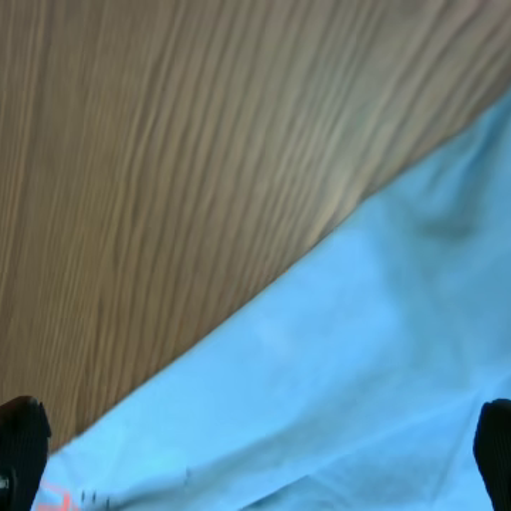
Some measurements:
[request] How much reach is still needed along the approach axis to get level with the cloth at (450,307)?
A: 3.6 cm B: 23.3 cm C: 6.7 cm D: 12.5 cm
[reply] D
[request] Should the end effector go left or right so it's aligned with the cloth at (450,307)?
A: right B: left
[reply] A
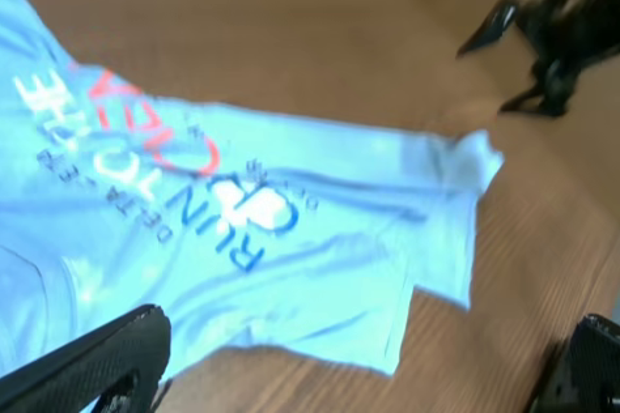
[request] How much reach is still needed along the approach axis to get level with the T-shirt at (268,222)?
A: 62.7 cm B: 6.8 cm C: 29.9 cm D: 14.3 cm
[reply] C
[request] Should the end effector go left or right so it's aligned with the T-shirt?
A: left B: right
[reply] A
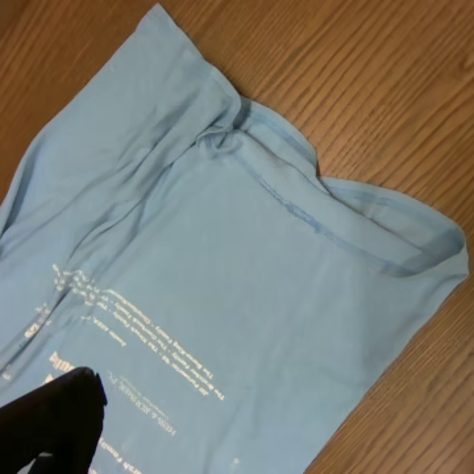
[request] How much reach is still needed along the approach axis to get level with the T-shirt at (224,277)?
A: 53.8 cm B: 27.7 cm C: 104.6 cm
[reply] B
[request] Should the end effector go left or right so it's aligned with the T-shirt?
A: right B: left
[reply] B
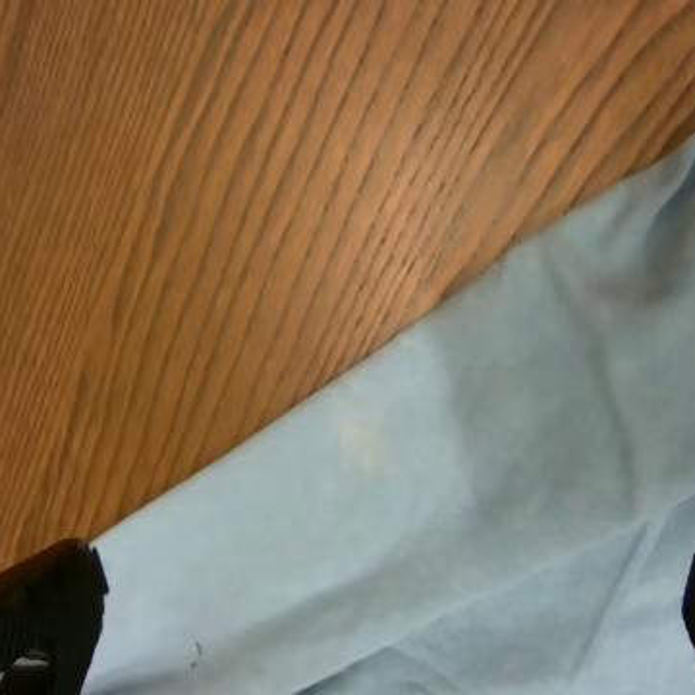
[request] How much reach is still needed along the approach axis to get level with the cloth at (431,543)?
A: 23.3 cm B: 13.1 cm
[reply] B
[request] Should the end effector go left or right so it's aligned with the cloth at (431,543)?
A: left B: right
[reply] B
